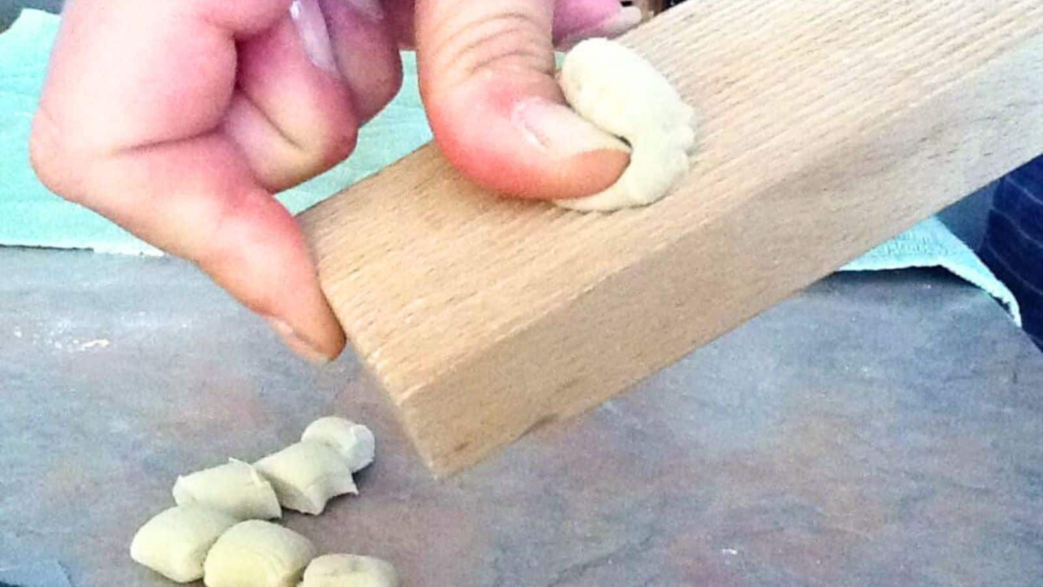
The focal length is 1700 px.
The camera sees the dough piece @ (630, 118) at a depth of 287 mm.
